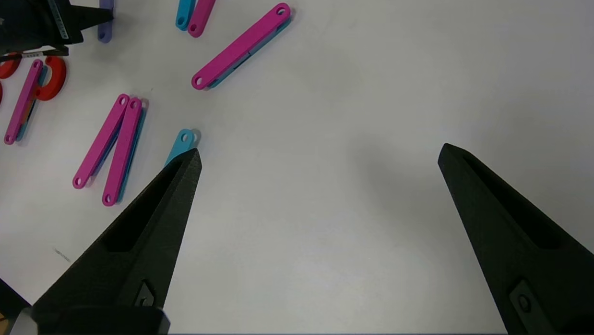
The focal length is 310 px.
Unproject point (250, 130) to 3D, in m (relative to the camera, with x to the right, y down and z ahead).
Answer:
(-0.047, -0.038, 0.319)

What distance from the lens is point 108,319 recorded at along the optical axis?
2.47 inches

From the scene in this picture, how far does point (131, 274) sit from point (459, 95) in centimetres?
26.8

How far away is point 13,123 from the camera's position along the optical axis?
0.440 meters

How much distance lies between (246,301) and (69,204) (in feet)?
0.894

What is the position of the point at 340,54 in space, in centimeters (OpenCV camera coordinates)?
(4.2, -10.9, 30.1)

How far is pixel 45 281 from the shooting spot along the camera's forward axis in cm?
38.1

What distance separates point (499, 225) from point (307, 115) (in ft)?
0.751

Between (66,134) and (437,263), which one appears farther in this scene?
(66,134)

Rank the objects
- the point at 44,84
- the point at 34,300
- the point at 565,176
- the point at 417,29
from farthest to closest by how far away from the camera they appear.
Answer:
the point at 44,84
the point at 34,300
the point at 417,29
the point at 565,176

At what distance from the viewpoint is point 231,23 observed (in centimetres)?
35.2

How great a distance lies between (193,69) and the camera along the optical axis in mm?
359

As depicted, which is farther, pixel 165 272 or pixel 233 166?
pixel 233 166

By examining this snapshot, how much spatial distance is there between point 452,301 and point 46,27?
0.478 m

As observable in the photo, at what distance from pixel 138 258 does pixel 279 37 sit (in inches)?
11.70

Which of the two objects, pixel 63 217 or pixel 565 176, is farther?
pixel 63 217

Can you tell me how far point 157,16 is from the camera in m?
0.394

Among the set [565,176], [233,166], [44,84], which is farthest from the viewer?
[44,84]

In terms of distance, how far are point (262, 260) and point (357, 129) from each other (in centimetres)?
14.9

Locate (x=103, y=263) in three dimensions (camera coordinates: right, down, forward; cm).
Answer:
(-4.7, 2.3, 7.4)

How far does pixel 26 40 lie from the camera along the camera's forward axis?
12.83 inches

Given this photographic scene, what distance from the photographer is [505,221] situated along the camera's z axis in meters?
0.084

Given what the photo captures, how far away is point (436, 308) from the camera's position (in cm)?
23.6
